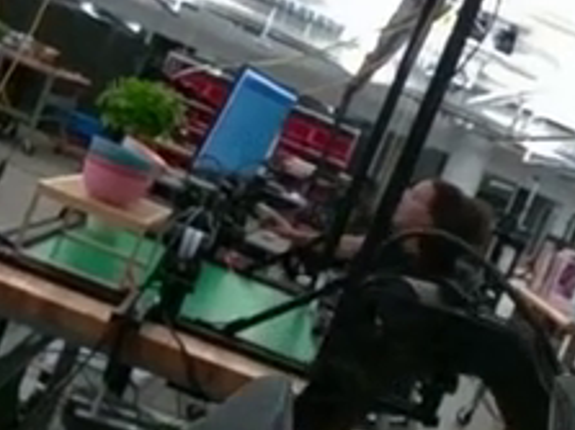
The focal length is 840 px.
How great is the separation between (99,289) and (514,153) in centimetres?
441.2

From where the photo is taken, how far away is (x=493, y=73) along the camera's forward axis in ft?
18.973

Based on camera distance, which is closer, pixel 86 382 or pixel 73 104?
pixel 86 382

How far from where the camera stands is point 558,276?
467.6 centimetres

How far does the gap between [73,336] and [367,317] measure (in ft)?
4.036

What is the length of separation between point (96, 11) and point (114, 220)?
4.444 m

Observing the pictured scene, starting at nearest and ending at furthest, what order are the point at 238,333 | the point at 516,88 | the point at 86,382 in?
the point at 238,333 → the point at 86,382 → the point at 516,88

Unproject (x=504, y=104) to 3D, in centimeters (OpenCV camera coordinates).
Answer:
(151.2, -77.0, 576.9)

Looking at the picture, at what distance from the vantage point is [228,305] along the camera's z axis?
203.2 centimetres

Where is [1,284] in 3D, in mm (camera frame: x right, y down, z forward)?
(-561, 140, 1689)

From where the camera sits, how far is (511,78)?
573.8 cm

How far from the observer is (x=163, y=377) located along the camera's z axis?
1.700m

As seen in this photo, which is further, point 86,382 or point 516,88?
point 516,88

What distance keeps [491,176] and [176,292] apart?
4.284m

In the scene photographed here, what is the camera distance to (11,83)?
6.186m

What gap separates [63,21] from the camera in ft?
20.081

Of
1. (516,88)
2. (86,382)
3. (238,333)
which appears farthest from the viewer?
(516,88)

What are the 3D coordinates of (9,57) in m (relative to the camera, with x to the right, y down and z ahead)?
(-1.929, -1.088, 6.070)

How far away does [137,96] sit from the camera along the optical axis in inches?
95.89

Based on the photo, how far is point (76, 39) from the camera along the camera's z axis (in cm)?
612.8

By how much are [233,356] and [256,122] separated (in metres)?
1.605

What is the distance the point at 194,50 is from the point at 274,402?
611.2 centimetres
